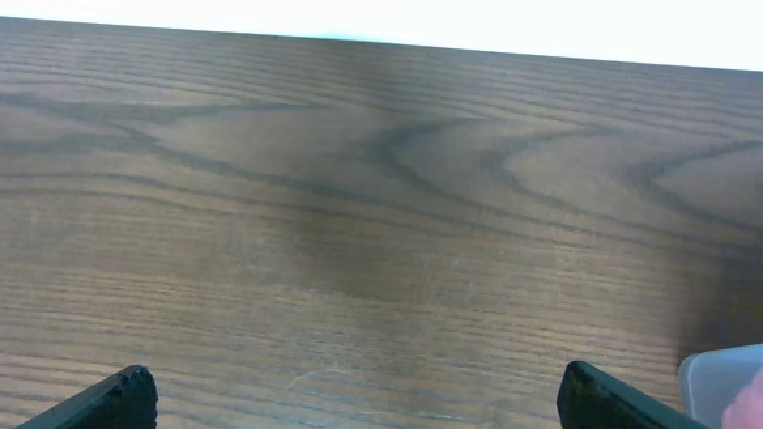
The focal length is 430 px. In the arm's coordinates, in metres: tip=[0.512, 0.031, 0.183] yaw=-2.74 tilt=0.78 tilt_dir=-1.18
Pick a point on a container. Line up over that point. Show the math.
Container: at (720, 383)
Where the gripper would land: (343, 379)
Error right in the image ≈ 0.223 m
Error up in the image ≈ -0.001 m
Image right, in the arm's axes = (cos(yaw), sin(yaw)) = (cos(-2.74), sin(-2.74)) = (-0.920, -0.391)
Image up, in the arm's axes = (-sin(yaw), cos(yaw)) = (0.391, -0.920)
Move = error right * image right + error up * image up = 0.223 * (-0.920, -0.391) + (-0.001) * (0.391, -0.920) = (-0.206, -0.086) m
Target = tip + move = (0.512, 0.031) + (-0.206, -0.086) = (0.306, -0.055) m
Length of the move = sqrt((-0.206)^2 + (-0.086)^2) = 0.223 m
Lined up already (within 0.02 m)? 0.223 >= 0.02, so no
